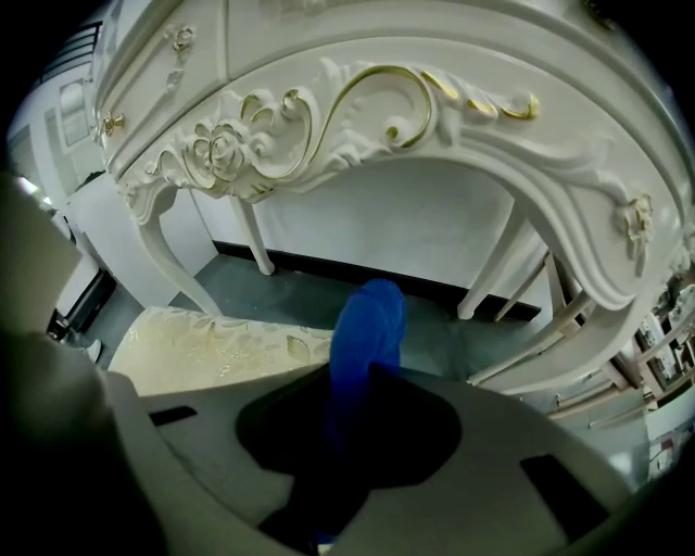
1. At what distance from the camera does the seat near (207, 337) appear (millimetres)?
121 millimetres
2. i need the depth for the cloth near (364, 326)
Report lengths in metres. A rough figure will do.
0.10 metres
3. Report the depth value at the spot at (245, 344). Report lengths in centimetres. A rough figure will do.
12 centimetres
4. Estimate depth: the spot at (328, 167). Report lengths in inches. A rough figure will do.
3 inches
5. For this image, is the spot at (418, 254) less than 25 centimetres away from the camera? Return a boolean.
False
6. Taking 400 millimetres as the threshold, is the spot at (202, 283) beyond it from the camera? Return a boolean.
True
